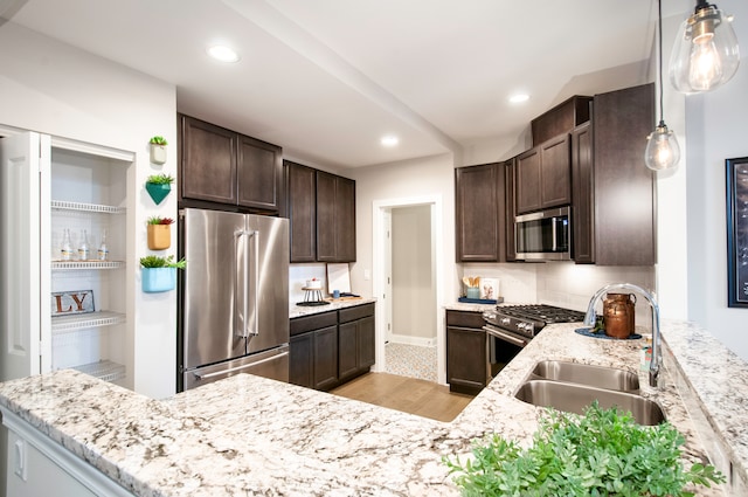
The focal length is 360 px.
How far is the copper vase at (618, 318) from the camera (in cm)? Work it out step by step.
Edge pixels: (618, 293), (618, 339)
Real size ≈ 28.8 cm
Size in pixels = 339 - 293 = 46 px
Distance from the camera = focal length * real size / size in pixels = 360 * 28.8 / 46 = 225.4 cm
